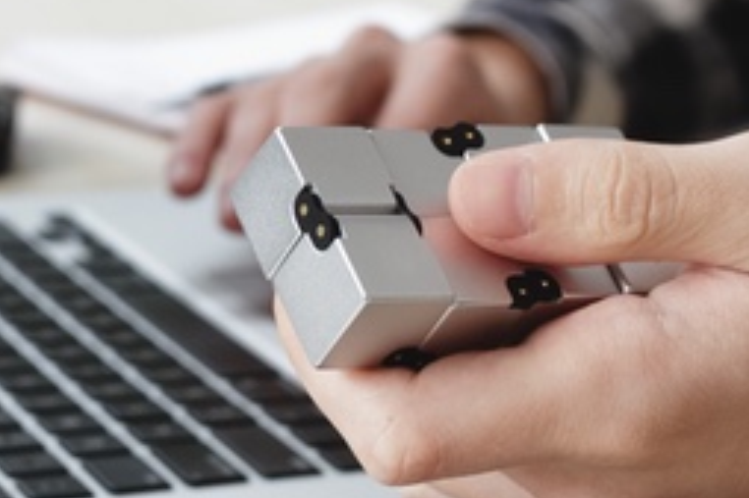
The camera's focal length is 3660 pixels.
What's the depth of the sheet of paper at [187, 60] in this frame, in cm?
124.5 cm

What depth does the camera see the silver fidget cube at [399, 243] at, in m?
0.650 m

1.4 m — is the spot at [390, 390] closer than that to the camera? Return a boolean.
true

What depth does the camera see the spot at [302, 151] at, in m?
0.652 m

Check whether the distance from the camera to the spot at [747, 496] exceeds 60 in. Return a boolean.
false

